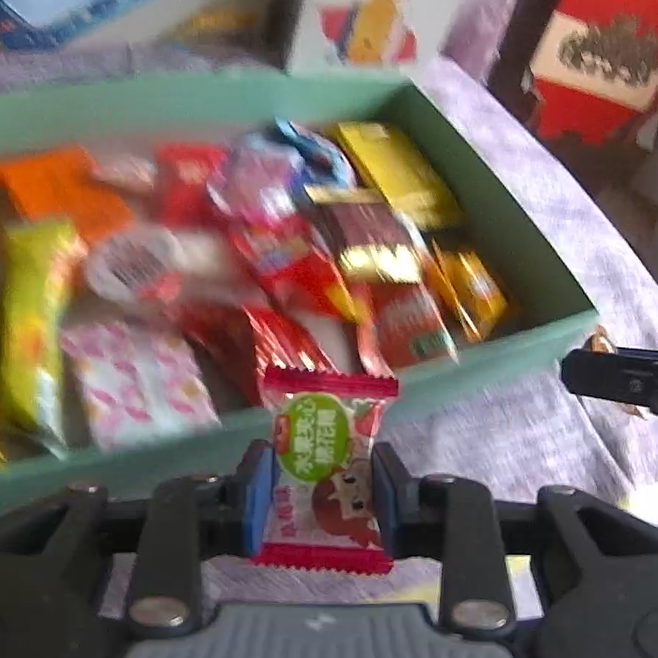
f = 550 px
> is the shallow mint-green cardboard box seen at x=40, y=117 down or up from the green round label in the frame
up
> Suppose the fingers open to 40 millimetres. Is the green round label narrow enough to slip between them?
yes
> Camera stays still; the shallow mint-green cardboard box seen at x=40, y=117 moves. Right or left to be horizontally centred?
right
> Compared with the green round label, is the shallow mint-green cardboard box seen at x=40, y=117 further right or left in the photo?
left
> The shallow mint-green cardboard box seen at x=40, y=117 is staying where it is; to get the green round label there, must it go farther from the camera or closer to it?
farther
